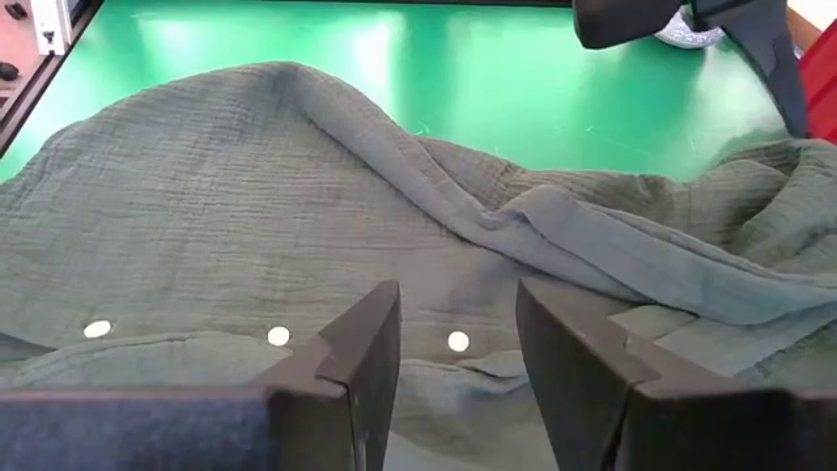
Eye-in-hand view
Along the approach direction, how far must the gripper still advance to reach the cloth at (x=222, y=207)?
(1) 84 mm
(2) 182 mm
(2)
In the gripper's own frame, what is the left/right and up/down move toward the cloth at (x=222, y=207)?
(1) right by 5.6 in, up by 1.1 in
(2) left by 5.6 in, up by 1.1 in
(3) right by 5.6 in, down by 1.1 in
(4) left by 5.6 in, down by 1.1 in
(4)
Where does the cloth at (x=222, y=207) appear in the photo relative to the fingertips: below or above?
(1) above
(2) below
(1)
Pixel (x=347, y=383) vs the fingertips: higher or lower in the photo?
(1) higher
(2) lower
(2)
